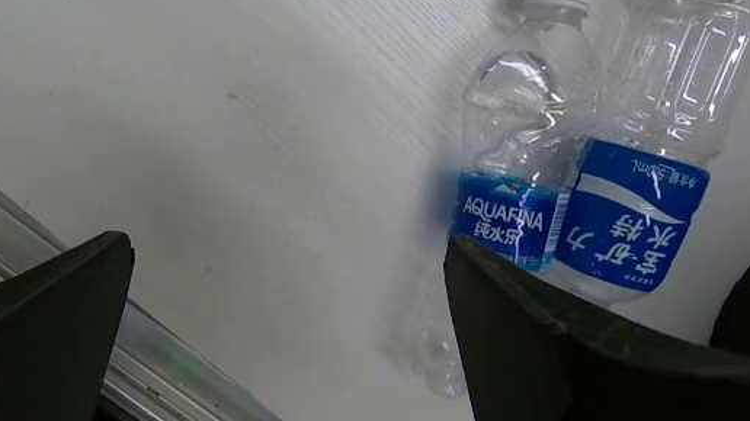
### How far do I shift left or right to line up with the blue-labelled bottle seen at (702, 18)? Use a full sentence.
The side offset from the fingertips to the blue-labelled bottle seen at (702, 18) works out to 21.2 cm right.

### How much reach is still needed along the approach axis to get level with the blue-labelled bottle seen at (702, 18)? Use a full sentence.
The approach-axis offset between the TCP and the blue-labelled bottle seen at (702, 18) is 17.4 cm.

